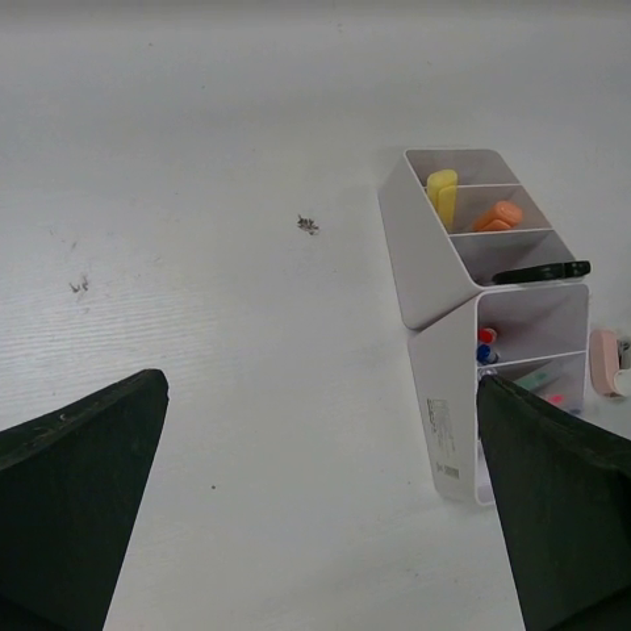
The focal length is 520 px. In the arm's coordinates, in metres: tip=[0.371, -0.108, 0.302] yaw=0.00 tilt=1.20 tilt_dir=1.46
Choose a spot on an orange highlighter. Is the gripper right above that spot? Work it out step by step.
Orange highlighter: at (505, 216)
Going straight down, the gripper lands at: (238, 445)
Offset right in the picture ≈ 0.176 m
Offset up in the picture ≈ 0.162 m
Picture right, in the arm's axes = (cos(yaw), sin(yaw)) = (cos(0.00), sin(0.00)) = (1.000, 0.000)
Picture up, in the arm's axes = (-sin(yaw), cos(yaw)) = (0.000, 1.000)
Move = offset right × picture right + offset up × picture up = 0.176 × (1.000, 0.000) + 0.162 × (0.000, 1.000) = (0.176, 0.162) m
New position = tip + move = (0.371, -0.108) + (0.176, 0.162) = (0.547, 0.054) m
Distance to move = √(0.176² + 0.162²) = 0.239 m
Lined up (within 0.02 m)? 0.239 ≥ 0.02, so no
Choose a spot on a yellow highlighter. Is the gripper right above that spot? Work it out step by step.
Yellow highlighter: at (443, 178)
Going straight down, the gripper lands at: (238, 445)
Offset right in the picture ≈ 0.130 m
Offset up in the picture ≈ 0.190 m
Picture right, in the arm's axes = (cos(yaw), sin(yaw)) = (cos(0.00), sin(0.00)) = (1.000, 0.000)
Picture up, in the arm's axes = (-sin(yaw), cos(yaw)) = (0.000, 1.000)
Move = offset right × picture right + offset up × picture up = 0.130 × (1.000, 0.000) + 0.190 × (0.000, 1.000) = (0.130, 0.190) m
New position = tip + move = (0.371, -0.108) + (0.130, 0.190) = (0.501, 0.082) m
Distance to move = √(0.130² + 0.190²) = 0.230 m
Lined up (within 0.02 m)? 0.230 ≥ 0.02, so no
